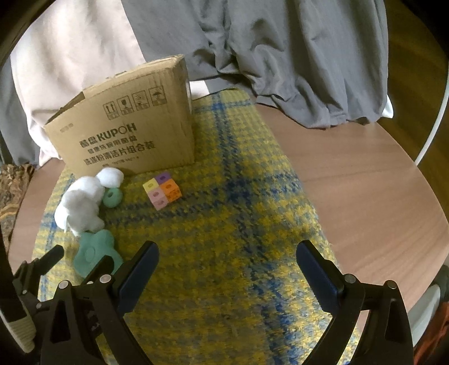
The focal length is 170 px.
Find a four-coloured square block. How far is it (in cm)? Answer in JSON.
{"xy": [162, 190], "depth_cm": 20.8}
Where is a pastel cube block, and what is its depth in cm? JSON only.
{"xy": [164, 176], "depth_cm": 22.3}
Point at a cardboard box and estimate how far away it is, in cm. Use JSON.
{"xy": [131, 122], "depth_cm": 18.0}
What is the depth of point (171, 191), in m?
0.207
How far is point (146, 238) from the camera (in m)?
0.188
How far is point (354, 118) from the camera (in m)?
0.325
